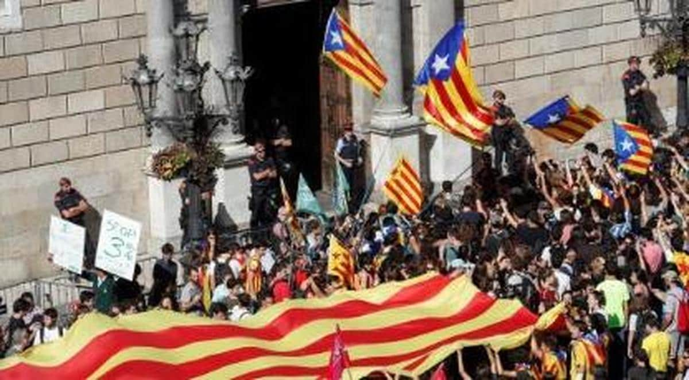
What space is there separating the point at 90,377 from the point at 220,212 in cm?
1089

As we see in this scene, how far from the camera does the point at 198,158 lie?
31156mm

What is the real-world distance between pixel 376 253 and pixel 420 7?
24.2 feet

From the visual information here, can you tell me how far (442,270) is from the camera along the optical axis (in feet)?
88.5

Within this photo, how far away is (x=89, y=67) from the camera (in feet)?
103

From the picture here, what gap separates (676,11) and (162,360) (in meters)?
17.9

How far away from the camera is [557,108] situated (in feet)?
105

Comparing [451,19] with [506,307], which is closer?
[506,307]

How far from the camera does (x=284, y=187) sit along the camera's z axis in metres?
31.3

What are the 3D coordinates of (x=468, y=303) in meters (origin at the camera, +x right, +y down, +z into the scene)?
(1.53, 1.39, 24.38)

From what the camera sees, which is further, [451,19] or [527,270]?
[451,19]

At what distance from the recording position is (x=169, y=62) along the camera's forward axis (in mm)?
31734

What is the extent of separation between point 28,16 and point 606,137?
12.4 meters

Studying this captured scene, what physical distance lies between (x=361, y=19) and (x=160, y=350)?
1361 centimetres

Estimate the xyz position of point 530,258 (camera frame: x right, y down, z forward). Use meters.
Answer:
(2.52, 0.94, 27.00)

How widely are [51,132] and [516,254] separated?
8419mm

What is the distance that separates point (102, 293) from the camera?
2769cm

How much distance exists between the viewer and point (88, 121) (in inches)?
1247

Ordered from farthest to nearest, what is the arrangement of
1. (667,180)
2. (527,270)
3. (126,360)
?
(667,180)
(527,270)
(126,360)

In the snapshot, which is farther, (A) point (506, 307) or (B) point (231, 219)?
(B) point (231, 219)

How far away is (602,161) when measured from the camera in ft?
113

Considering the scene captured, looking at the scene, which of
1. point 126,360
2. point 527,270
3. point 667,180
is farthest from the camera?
point 667,180

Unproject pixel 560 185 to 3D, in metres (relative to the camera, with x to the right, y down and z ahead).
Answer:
(3.54, -0.08, 32.56)
